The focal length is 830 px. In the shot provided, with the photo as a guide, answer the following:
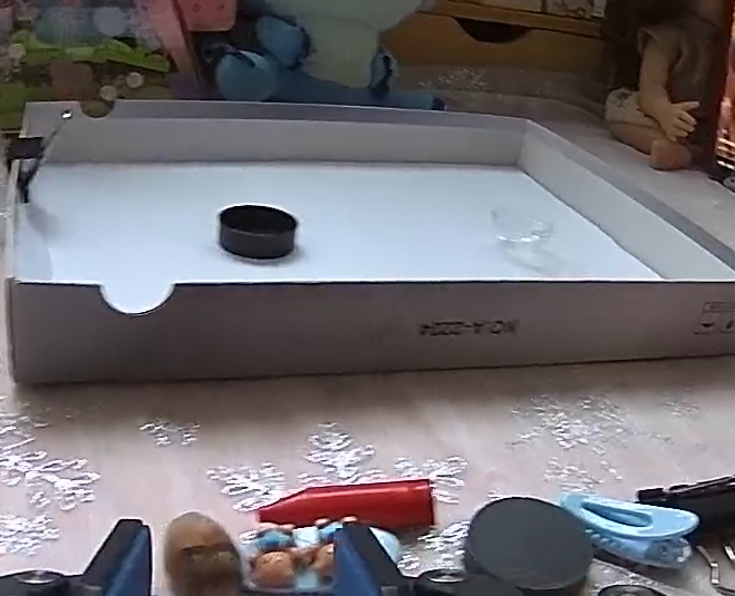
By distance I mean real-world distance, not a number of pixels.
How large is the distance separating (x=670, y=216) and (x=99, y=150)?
29.8cm

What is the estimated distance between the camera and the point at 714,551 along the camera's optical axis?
0.218 metres

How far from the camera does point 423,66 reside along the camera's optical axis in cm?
66.4

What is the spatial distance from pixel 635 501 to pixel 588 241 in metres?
0.212

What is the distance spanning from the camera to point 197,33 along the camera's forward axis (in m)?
0.534

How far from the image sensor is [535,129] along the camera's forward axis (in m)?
0.503

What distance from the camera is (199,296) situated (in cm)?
23.9

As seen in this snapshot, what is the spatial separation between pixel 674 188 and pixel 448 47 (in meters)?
0.227

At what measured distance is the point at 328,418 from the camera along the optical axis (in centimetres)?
24.8

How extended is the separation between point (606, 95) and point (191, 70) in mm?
392

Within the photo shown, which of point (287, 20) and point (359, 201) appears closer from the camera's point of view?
point (359, 201)

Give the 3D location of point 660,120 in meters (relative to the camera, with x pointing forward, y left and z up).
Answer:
(0.616, -0.232, 0.139)

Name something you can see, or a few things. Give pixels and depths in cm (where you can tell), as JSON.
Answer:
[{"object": "brown ridged nut", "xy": [204, 560], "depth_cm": 17.2}, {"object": "flat round black lid", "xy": [528, 551], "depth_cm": 19.7}, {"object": "light blue plastic clip", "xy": [634, 527], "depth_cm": 20.9}, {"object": "red wooden peg", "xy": [355, 501]}]

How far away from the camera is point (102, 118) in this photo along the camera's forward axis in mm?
423

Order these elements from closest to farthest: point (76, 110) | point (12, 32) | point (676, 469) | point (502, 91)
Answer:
1. point (676, 469)
2. point (76, 110)
3. point (12, 32)
4. point (502, 91)

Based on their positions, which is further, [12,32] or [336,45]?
[336,45]

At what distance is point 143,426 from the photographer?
0.230m

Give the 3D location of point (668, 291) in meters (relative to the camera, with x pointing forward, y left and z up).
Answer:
(0.304, -0.115, 0.003)
